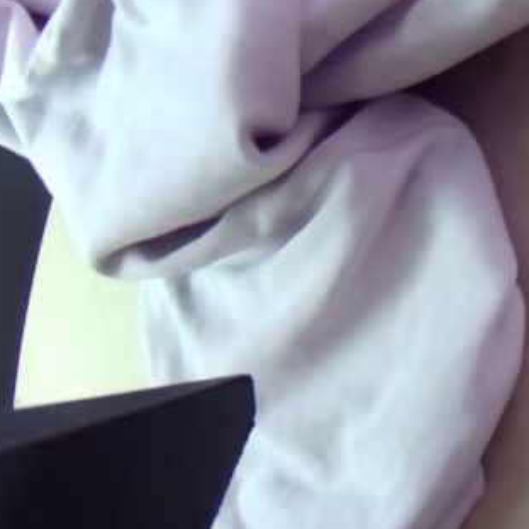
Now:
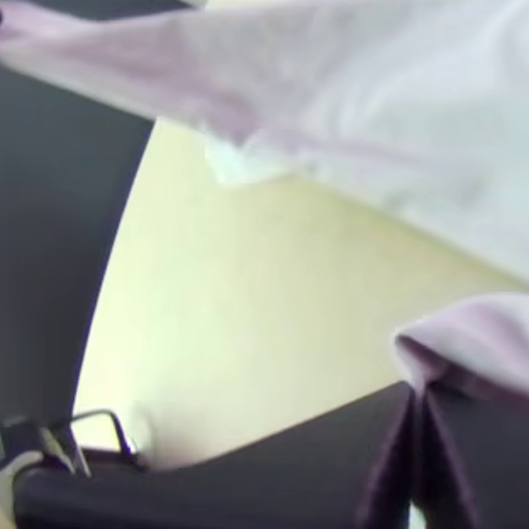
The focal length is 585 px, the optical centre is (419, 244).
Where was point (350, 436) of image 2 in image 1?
on the gripper
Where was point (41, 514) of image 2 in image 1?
on the gripper
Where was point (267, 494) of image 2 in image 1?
on the gripper
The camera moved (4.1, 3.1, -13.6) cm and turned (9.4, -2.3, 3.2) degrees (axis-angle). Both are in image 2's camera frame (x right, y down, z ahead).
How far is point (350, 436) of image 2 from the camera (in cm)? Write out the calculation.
Same point in image 1: it moves with the camera, so can't triangulate
Depth by eye ≈ 7.1 cm
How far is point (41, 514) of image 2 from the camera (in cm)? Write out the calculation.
Same point in image 1: it moves with the camera, so can't triangulate
Depth by eye ≈ 3.6 cm
